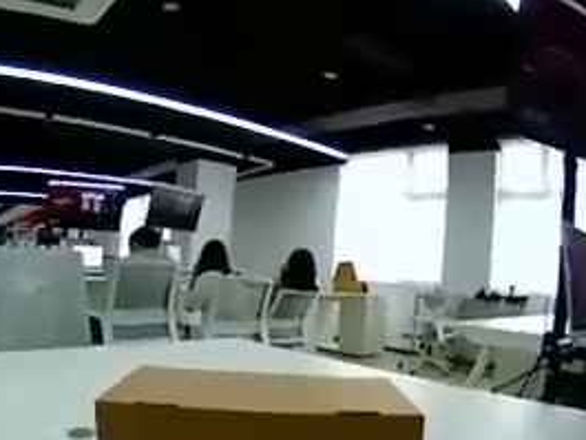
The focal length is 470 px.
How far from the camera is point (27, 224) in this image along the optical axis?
5.05 metres

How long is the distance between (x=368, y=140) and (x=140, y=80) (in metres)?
3.11

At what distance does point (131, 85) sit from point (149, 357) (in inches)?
152.97

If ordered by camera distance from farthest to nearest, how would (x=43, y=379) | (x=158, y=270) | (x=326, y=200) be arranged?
(x=326, y=200) → (x=158, y=270) → (x=43, y=379)

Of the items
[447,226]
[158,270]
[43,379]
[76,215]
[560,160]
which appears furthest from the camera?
[447,226]

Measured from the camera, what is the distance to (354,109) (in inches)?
206.36

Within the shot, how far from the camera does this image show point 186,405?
1.219 feet

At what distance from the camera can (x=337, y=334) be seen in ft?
17.23

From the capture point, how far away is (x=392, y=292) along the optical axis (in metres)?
5.58

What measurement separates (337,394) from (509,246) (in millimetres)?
5017

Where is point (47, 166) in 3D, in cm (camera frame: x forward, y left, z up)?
(596.5, 345.7, 90.8)

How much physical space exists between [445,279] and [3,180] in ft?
19.48

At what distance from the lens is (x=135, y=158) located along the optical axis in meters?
6.61

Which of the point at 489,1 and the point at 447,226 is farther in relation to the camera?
the point at 447,226

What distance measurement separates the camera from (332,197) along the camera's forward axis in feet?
20.67

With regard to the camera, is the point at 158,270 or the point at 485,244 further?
the point at 485,244

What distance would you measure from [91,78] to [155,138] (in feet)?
6.81

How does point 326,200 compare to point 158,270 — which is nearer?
point 158,270

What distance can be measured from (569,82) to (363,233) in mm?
5331

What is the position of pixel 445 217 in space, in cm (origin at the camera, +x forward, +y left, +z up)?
(541.2, -181.6, 6.6)

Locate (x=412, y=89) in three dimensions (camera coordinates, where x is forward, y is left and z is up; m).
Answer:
(4.558, -1.172, 1.372)

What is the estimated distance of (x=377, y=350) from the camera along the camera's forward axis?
519.4 centimetres

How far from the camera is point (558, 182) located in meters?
4.63
